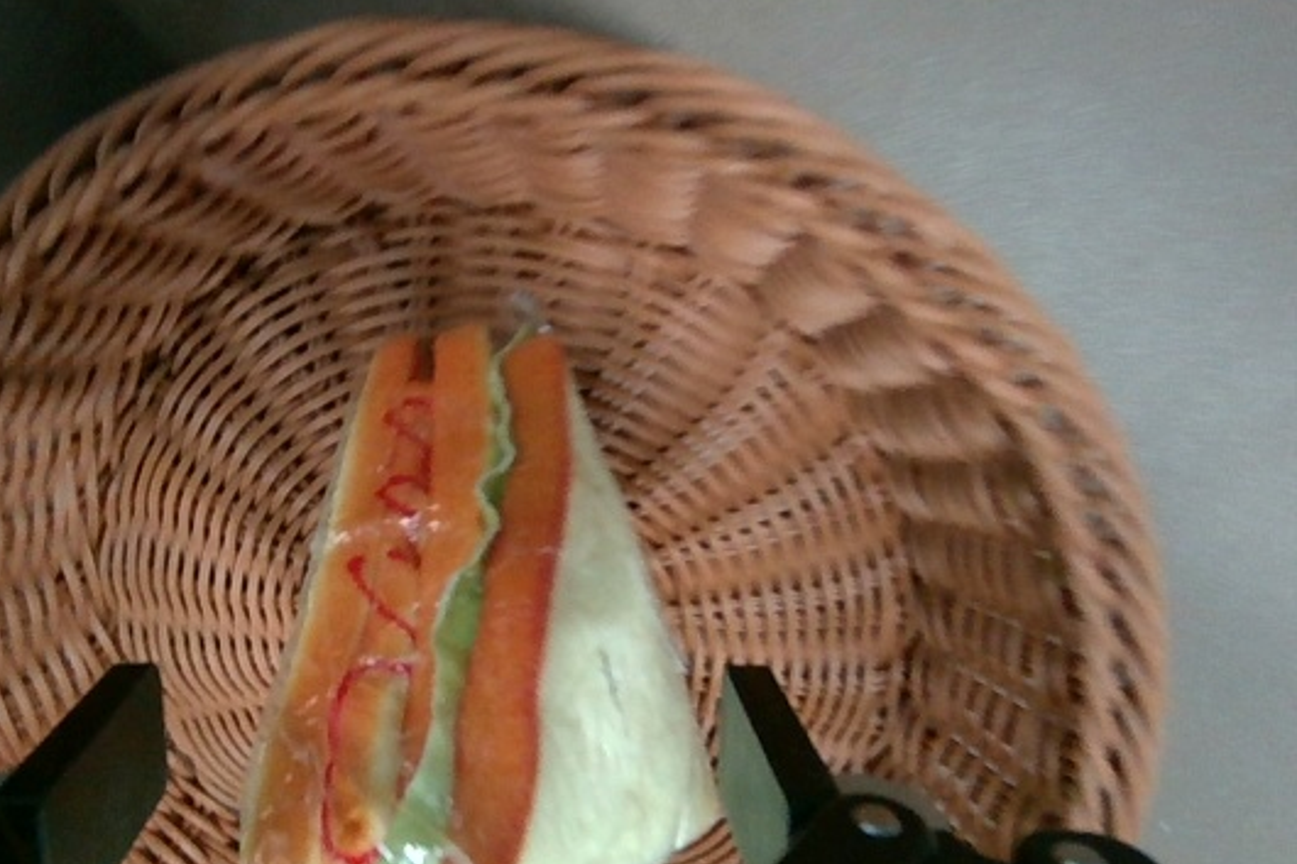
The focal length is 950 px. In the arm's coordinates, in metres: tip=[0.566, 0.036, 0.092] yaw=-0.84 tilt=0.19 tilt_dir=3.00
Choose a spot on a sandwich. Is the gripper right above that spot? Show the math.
Sandwich: pixel (468, 637)
Going straight down, the gripper lands at: (450, 681)
Error right in the picture ≈ 0.006 m
Error up in the picture ≈ 0.015 m
Picture right, in the arm's axes = (cos(yaw), sin(yaw)) = (cos(-0.84), sin(-0.84)) = (0.667, -0.745)
Picture up, in the arm's axes = (-sin(yaw), cos(yaw)) = (0.745, 0.667)
Move = error right × picture right + error up × picture up = 0.006 × (0.667, -0.745) + 0.015 × (0.745, 0.667) = (0.015, 0.006) m
New position = tip + move = (0.566, 0.036) + (0.015, 0.006) = (0.581, 0.042) m
Distance to move = √(0.015² + 0.006²) = 0.016 m
Lined up (within 0.02 m)? 0.016 < 0.02, so yes
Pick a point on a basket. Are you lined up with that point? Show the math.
Basket: pixel (882, 390)
Going straight down, the gripper lands at: (450, 681)
Error right in the picture ≈ 0.083 m
Error up in the picture ≈ 0.034 m
Picture right, in the arm's axes = (cos(yaw), sin(yaw)) = (cos(-0.84), sin(-0.84)) = (0.667, -0.745)
Picture up, in the arm's axes = (-sin(yaw), cos(yaw)) = (0.745, 0.667)
Move = error right × picture right + error up × picture up = 0.083 × (0.667, -0.745) + 0.034 × (0.745, 0.667) = (0.081, -0.039) m
New position = tip + move = (0.566, 0.036) + (0.081, -0.039) = (0.647, -0.003) m
Distance to move = √(0.081² + (-0.039)²) = 0.090 m
Lined up (within 0.02 m)? 0.090 ≥ 0.02, so no
